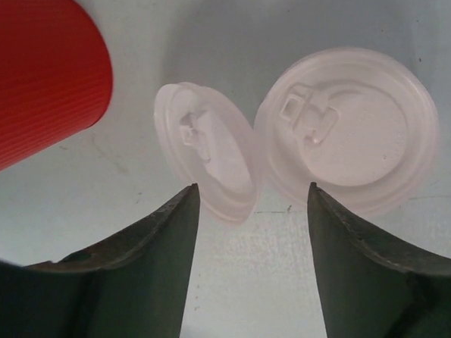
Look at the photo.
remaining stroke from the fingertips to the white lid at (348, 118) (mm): 43
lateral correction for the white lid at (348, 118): right
